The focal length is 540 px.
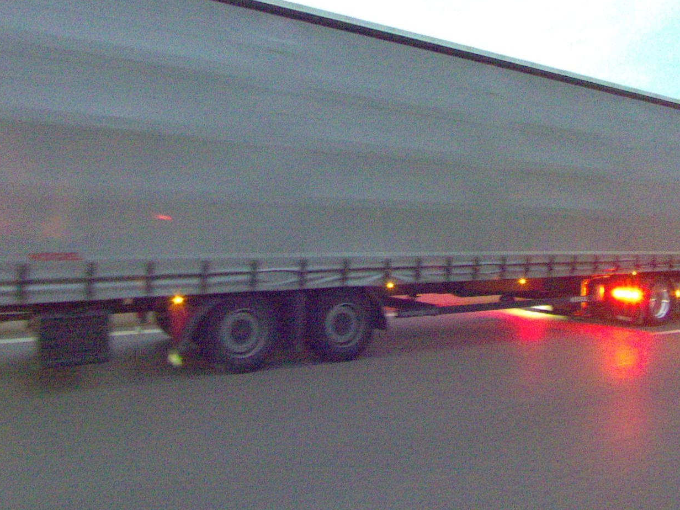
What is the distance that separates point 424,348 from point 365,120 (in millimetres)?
3024

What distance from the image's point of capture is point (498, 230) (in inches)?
309

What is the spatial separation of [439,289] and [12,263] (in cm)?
518

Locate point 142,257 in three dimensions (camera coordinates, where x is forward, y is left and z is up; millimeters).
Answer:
(5231, 1922, -22)

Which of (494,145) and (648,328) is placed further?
(648,328)

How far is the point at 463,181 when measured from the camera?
293 inches

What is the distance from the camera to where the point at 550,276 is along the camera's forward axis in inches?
331

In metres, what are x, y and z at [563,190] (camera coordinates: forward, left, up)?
(8.52, -3.47, 0.97)

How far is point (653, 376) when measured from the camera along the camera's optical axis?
640 centimetres

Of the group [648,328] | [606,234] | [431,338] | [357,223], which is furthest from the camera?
[648,328]

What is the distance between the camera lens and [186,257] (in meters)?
5.46

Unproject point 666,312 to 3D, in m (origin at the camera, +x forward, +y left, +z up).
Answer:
(10.70, -6.29, -1.07)

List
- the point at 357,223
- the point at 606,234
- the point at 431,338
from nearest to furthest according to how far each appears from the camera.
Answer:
the point at 357,223 < the point at 431,338 < the point at 606,234

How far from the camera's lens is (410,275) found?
6.96 m

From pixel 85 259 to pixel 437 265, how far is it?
4.28m

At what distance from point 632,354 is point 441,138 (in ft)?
12.7

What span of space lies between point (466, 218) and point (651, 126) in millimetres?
4834

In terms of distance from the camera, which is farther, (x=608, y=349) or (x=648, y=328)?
(x=648, y=328)

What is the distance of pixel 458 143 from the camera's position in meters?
7.33

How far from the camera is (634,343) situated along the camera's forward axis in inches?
331

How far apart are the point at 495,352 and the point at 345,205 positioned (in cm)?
292

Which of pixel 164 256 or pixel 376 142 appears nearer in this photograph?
pixel 164 256

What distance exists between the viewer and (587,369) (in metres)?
6.64
